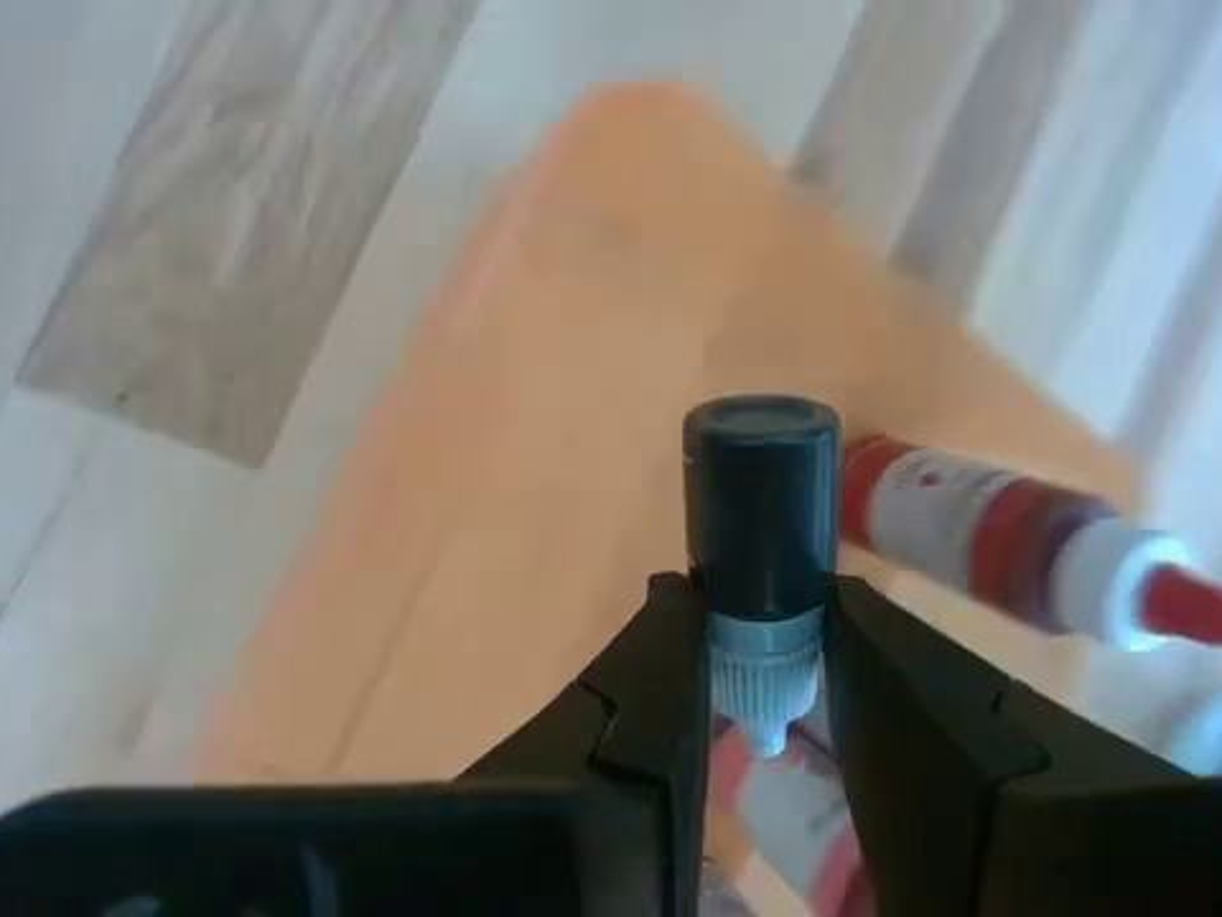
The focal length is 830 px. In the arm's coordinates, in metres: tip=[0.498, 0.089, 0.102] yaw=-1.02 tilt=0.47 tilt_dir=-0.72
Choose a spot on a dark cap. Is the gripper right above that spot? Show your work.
Dark cap: at (759, 436)
Spot straight below the gripper: (531, 448)
Offset right in the image ≈ -0.008 m (measured parallel to the ground, though from here the point appears right of the landing spot)
Offset up in the image ≈ 0.025 m
Image right, in the arm's axes = (cos(yaw), sin(yaw)) = (cos(-1.02), sin(-1.02)) = (0.523, -0.852)
Image up, in the arm's axes = (-sin(yaw), cos(yaw)) = (0.852, 0.523)
Move = offset right × image right + offset up × image up = -0.008 × (0.523, -0.852) + 0.025 × (0.852, 0.523) = (0.017, 0.020) m
Goal = tip + move = (0.498, 0.089) + (0.017, 0.020) = (0.515, 0.109) m
Distance to move = √(0.017² + 0.020²) = 0.026 m
Lined up (within 0.02 m)? 0.026 ≥ 0.02, so no
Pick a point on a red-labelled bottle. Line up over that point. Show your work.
Red-labelled bottle: at (1019, 538)
Spot straight below the gripper: (531, 448)
Offset right in the image ≈ 0.094 m
Offset up in the image ≈ -0.017 m
Image right, in the arm's axes = (cos(yaw), sin(yaw)) = (cos(-1.02), sin(-1.02)) = (0.523, -0.852)
Image up, in the arm's axes = (-sin(yaw), cos(yaw)) = (0.852, 0.523)
Move = offset right × image right + offset up × image up = 0.094 × (0.523, -0.852) + (-0.017) × (0.852, 0.523) = (0.035, -0.089) m
Goal = tip + move = (0.498, 0.089) + (0.035, -0.089) = (0.533, 0.000) m
Distance to move = √(0.035² + (-0.089)²) = 0.096 m
Lined up already (within 0.02 m)? 0.096 ≥ 0.02, so no
